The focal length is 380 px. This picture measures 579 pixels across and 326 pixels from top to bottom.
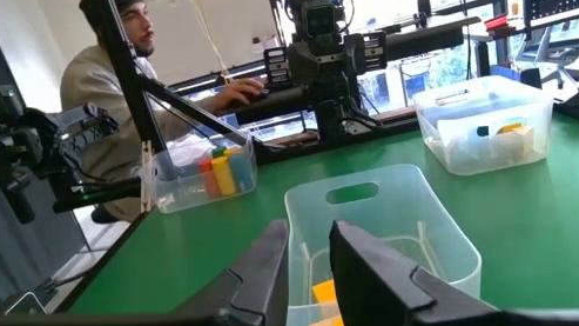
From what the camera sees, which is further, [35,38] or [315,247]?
[35,38]

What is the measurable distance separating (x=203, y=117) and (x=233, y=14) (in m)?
2.442

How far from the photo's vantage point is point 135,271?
1.634 feet

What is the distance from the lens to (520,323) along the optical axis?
3.6cm

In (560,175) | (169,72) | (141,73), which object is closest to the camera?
(560,175)

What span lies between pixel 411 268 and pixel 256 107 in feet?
3.565

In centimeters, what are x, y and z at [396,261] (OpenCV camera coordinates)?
(2.1, 2.0, 7.8)

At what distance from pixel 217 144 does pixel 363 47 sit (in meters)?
0.345

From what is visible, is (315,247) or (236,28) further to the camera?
(236,28)

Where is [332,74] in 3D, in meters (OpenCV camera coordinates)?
(0.067, -0.138, 0.604)

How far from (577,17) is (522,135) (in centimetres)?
207.8

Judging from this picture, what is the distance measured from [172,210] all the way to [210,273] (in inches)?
9.63

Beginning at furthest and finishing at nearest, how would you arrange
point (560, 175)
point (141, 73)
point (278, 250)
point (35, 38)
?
1. point (35, 38)
2. point (141, 73)
3. point (560, 175)
4. point (278, 250)

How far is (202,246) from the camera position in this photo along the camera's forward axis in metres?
0.515

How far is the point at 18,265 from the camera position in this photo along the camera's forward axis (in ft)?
7.042

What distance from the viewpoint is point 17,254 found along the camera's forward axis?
2.150 m

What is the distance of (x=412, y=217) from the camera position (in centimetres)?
40.2

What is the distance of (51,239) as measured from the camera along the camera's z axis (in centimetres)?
240.5

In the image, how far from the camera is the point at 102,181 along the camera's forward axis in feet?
2.791

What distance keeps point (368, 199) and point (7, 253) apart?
2425 mm

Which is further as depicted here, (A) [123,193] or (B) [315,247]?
(A) [123,193]

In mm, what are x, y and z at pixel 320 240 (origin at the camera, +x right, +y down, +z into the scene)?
(33, 86, 424)

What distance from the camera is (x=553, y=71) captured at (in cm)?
277.9
